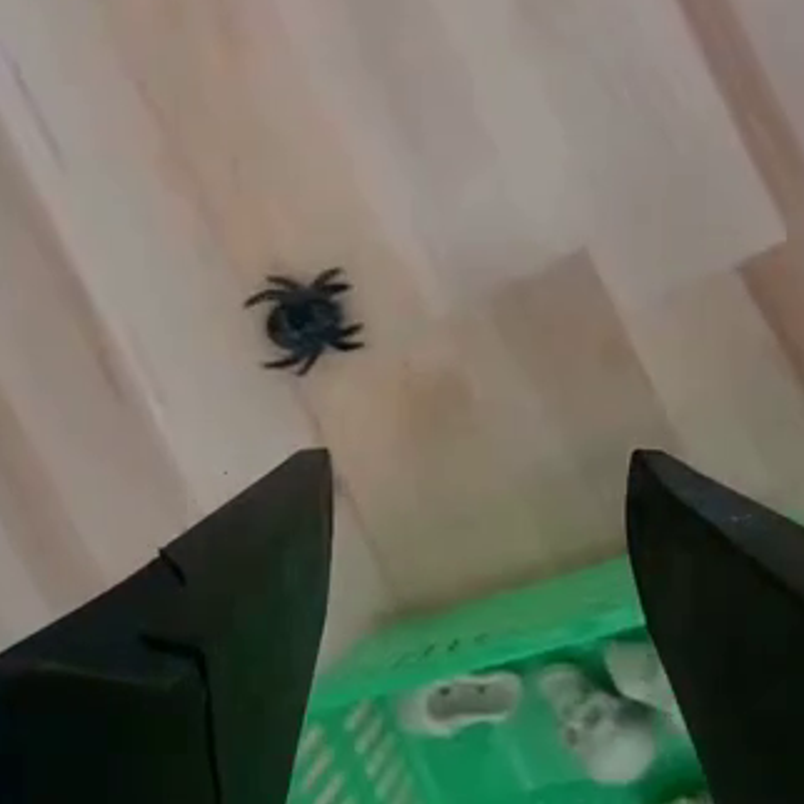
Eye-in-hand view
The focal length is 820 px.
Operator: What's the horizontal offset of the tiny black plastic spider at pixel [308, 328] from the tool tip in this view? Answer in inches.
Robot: 1.6 inches to the left
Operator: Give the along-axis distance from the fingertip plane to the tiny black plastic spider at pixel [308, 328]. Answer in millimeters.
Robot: About 115 millimeters
